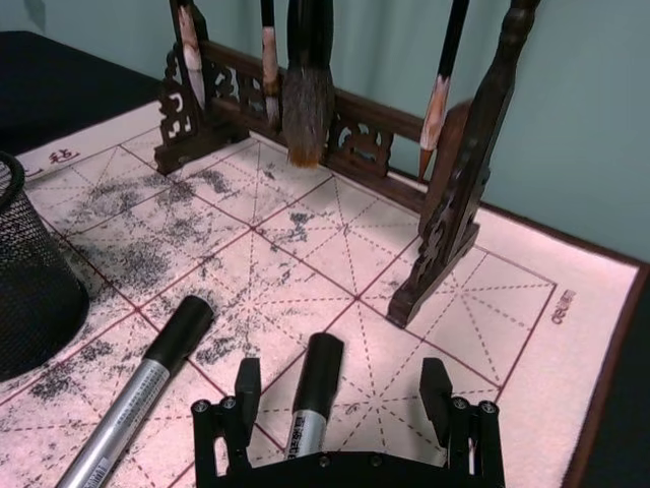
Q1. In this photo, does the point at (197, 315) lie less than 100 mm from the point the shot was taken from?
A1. No.

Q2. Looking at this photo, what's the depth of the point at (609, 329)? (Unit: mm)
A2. It's 248 mm away.

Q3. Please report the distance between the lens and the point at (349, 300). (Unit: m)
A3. It's about 0.263 m away.

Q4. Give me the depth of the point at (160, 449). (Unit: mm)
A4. Depth: 193 mm.

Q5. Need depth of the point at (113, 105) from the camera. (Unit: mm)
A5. The camera is 462 mm from the point at (113, 105).

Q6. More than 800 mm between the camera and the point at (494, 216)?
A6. No.

